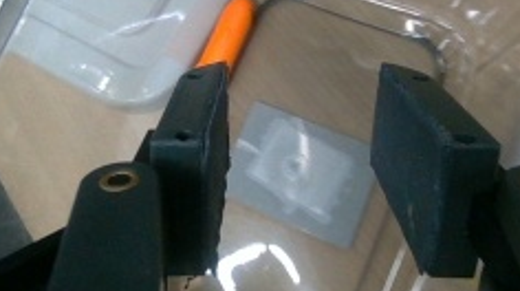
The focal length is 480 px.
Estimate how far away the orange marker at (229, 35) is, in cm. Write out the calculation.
Actual size: about 1.9 cm
Edges: (214, 28), (246, 43)
Size in pixels = sqrt((246 - 214)^2 + (43 - 28)^2) = 35 px
Distance from the camera = focal length * actual size / size in pixels = 480 * 1.9 / 35 = 26.1 cm
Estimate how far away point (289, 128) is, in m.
0.246
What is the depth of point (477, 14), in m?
0.245
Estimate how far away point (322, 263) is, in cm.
22.7
